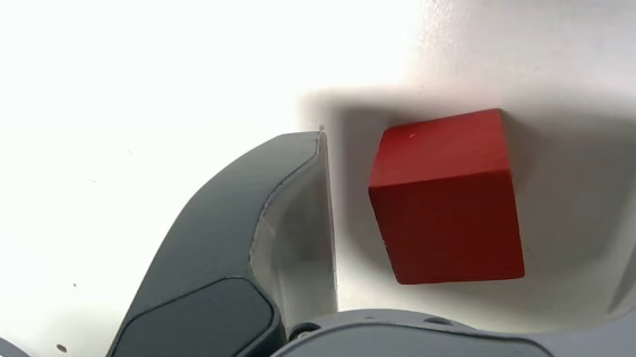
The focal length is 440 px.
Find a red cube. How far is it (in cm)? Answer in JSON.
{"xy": [441, 186], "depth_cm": 12.1}
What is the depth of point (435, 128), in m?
0.15
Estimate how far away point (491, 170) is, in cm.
11.7
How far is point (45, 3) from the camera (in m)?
0.17
